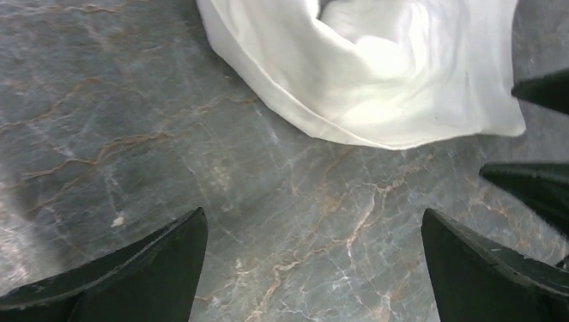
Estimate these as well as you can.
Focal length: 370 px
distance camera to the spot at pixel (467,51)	25 centimetres.
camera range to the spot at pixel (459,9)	23 centimetres.
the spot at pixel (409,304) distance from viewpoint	24 centimetres.
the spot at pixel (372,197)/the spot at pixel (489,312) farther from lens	The spot at pixel (372,197).
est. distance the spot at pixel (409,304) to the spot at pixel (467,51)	18 centimetres.
